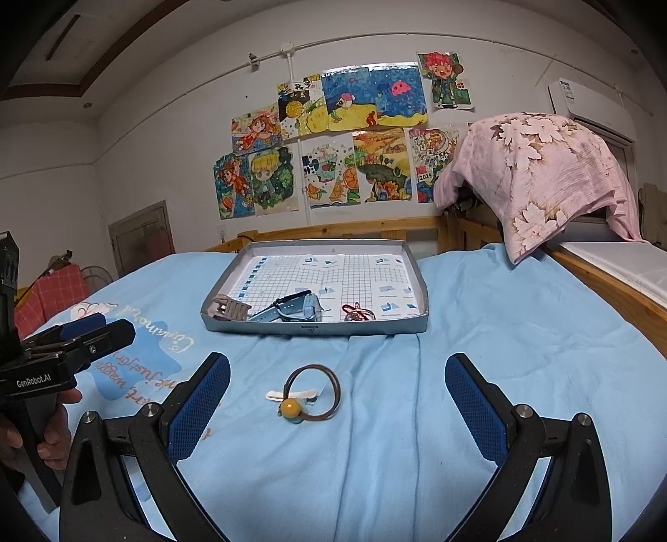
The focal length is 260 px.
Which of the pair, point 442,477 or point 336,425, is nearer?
point 442,477

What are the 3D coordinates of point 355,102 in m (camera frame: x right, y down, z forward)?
(0.097, -0.883, 1.038)

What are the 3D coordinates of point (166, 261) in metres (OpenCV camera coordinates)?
(-0.440, -0.053, 0.559)

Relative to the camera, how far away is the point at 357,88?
3.308ft

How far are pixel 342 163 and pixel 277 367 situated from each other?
43.56 inches

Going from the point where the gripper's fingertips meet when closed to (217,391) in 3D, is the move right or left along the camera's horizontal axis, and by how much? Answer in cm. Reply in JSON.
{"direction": "left", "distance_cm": 4.9}

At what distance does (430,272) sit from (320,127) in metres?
1.025

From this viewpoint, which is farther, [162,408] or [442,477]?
[442,477]

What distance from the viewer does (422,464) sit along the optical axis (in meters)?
0.138

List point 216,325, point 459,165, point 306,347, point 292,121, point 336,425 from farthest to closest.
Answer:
1. point 292,121
2. point 459,165
3. point 216,325
4. point 306,347
5. point 336,425

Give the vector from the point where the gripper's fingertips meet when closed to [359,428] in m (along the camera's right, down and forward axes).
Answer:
(0.019, 0.087, 0.061)

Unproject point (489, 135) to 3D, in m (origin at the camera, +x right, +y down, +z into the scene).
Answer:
(0.385, -0.367, 0.482)

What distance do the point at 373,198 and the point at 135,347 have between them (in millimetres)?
1140

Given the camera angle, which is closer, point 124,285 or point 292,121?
point 124,285

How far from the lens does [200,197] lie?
135.2 centimetres

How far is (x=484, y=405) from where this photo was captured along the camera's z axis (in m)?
0.068

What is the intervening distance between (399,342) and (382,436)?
5.84 inches

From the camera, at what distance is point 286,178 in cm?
123.2

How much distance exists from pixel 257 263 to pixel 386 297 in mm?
283

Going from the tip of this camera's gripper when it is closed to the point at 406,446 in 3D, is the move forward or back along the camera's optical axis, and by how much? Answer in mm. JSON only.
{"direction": "forward", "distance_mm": 35}

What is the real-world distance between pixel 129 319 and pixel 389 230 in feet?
3.555

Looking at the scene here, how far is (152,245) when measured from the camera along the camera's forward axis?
1.551m

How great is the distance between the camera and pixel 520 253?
1.171 feet

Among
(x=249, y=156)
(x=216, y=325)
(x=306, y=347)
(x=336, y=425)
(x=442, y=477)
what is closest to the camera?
(x=442, y=477)

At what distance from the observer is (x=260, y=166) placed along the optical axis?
4.049 feet

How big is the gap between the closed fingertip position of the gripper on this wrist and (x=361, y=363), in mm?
162

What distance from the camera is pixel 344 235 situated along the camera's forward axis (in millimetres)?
1229
